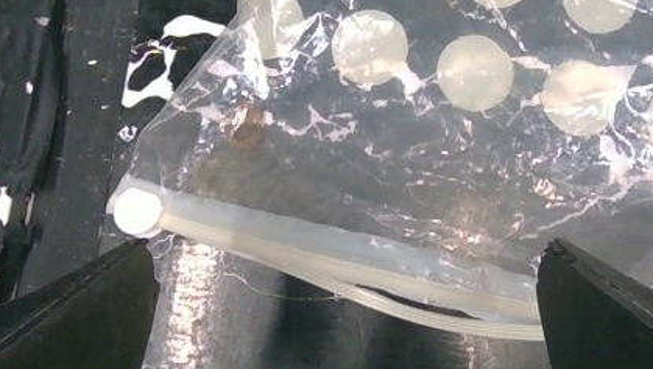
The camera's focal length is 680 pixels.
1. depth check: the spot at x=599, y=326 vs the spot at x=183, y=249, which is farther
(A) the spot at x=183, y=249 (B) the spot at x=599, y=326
A
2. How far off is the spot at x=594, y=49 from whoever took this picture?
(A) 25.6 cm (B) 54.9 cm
A
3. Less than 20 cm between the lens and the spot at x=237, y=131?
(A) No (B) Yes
A
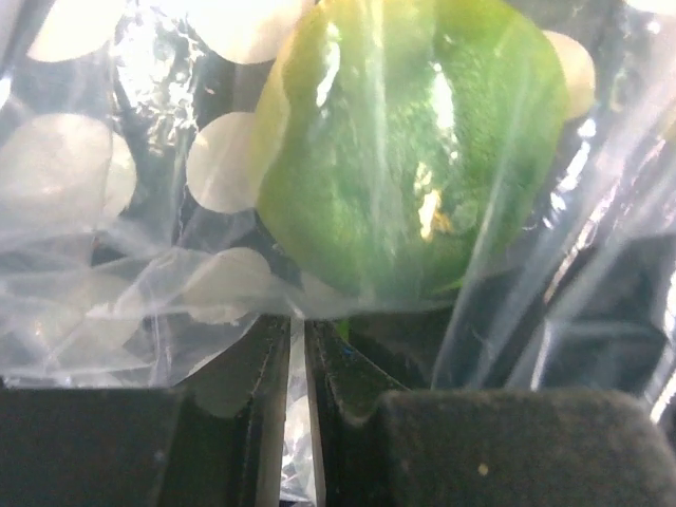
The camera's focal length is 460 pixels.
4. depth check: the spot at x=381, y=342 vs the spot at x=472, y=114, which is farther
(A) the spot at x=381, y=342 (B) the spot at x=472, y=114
A
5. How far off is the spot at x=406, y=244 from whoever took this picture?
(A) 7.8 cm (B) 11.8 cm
B
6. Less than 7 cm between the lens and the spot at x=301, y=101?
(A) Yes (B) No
B
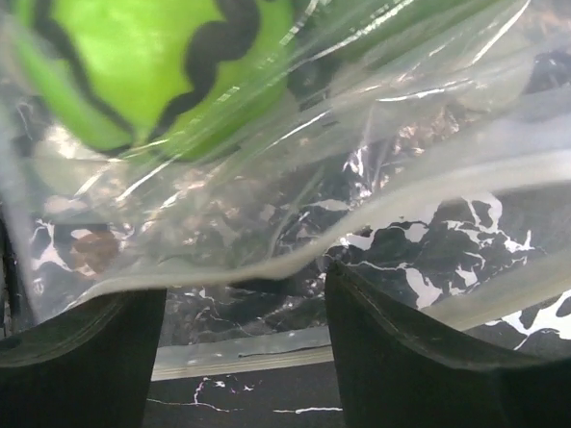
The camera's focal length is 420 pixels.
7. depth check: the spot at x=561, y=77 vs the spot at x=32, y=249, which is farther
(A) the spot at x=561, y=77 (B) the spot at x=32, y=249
B
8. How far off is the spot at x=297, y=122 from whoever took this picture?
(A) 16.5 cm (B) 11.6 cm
A
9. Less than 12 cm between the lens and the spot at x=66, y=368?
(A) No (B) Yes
B
